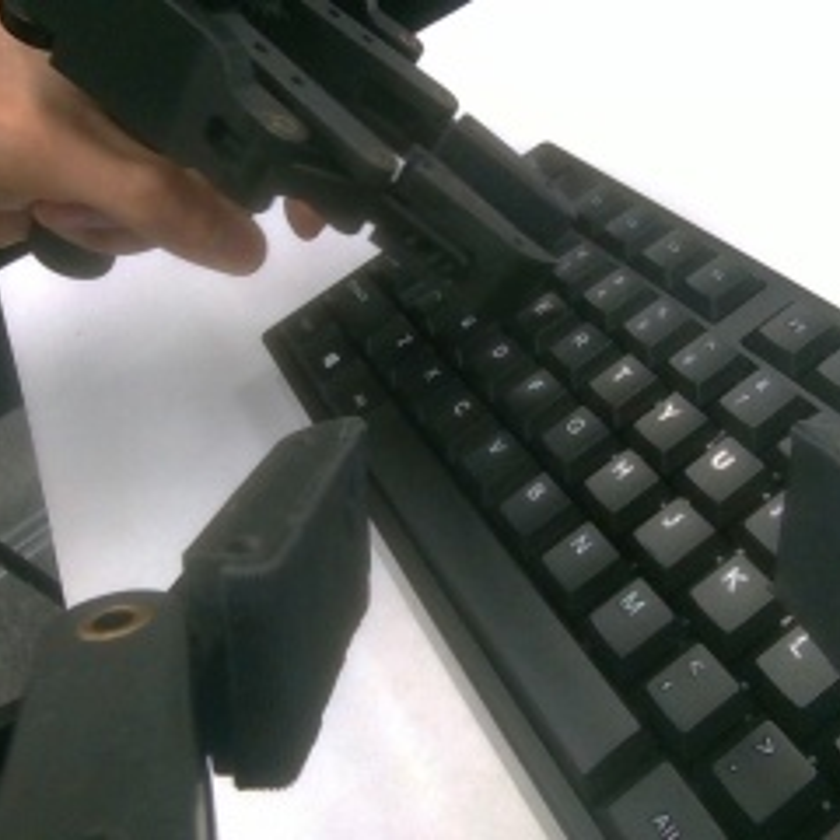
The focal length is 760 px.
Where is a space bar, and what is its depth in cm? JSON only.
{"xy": [586, 726], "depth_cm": 14.9}
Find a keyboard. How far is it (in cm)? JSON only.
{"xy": [582, 421], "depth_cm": 19.3}
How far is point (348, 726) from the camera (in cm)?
18.4
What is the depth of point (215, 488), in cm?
24.7
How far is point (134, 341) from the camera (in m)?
0.31
